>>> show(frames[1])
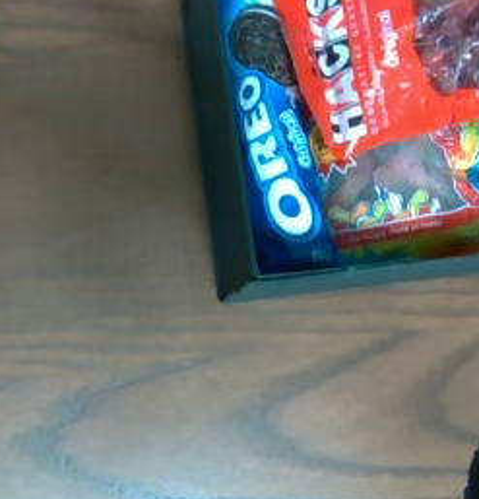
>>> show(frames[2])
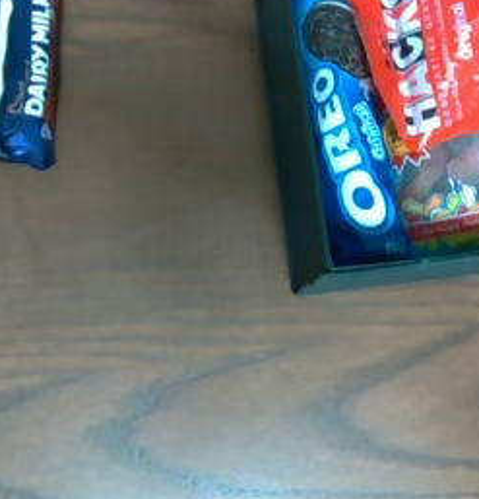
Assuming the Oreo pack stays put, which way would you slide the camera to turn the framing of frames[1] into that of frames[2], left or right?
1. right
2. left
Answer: 2.
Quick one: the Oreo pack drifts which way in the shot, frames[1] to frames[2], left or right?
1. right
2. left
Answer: 1.
